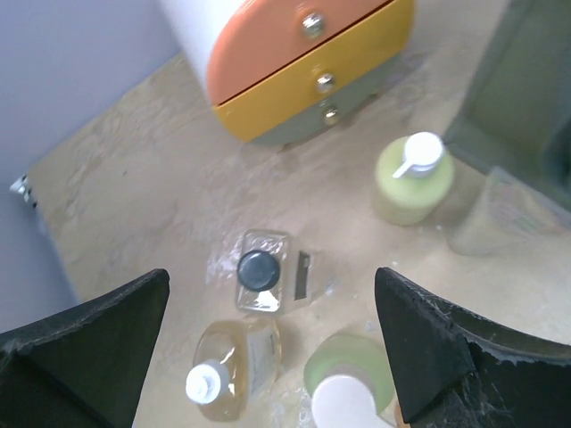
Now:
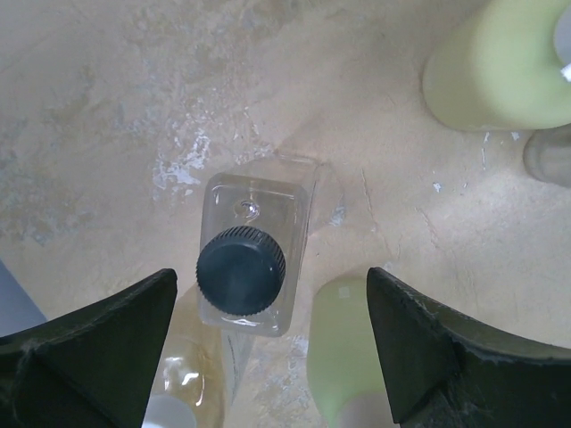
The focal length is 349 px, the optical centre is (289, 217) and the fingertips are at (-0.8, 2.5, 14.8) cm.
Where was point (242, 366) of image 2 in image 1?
[261, 371]
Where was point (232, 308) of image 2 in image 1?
[255, 285]
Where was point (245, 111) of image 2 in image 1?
[268, 222]
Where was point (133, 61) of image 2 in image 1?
[203, 197]
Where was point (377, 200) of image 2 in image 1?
[356, 275]
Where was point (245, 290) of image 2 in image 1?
[261, 275]
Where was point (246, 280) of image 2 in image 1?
[261, 270]
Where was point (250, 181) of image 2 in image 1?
[264, 230]
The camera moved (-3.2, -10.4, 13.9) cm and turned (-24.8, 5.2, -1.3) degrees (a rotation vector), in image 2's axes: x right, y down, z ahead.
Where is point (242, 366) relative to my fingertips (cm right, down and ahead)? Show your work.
Same point in image 1: (261, 371)
Lens distortion: small
Corrected for the turn = (261, 371) rotated by (24.8, -5.2, 1.3) degrees = (231, 211)
Disparity in y = 211 − 366 = -155 px
Pixels from centre = 211 − 217 = -6 px
Depth = (focal length × move down − pixels from centre × move ahead) ÷ disparity = (349 × (-10.4) − (-6) × 13.9) ÷ (-155) = (-3629.6 − (-83.4)) ÷ (-155) = -3546.2 ÷ (-155) = 22.9 cm
Right of the camera ≈ -3.2 cm
Down from the camera ≈ 9.9 cm
From the fingertips = (right, down, depth) − fingertips = (-3.2, 9.9, 22.9) − (-0.8, 2.5, 14.8) = (-2.4, 7.4, 8.1) cm
Between the fingers? no
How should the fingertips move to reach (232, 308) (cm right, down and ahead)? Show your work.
Same point in image 1: (255, 285)
Lens distortion: small
Corrected for the turn = (255, 285) rotated by (24.8, -5.2, 1.3) degrees = (222, 130)
Disparity in y = 130 − 308 = -178 px
Pixels from centre = 130 − 217 = -87 px
Depth = (focal length × move down − pixels from centre × move ahead) ÷ disparity = (349 × (-10.4) − (-87) × 13.9) ÷ (-178) = (-3629.6 − (-1209.3)) ÷ (-178) = -2420.3 ÷ (-178) = 13.6 cm
Right of the camera = (x − centre x) × depth ÷ focal length = (232 − 289) × 13.6 ÷ 349 = -2.2 cm
Down from the camera = (y − centre y) × depth ÷ focal length = (308 − 217) × 13.6 ÷ 349 = 3.5 cm
From the fingertips = (right, down, depth) − fingertips = (-2.2, 3.5, 13.6) − (-0.8, 2.5, 14.8) = (-1.4, 1.0, -1.2) cm
Between the fingers? yes
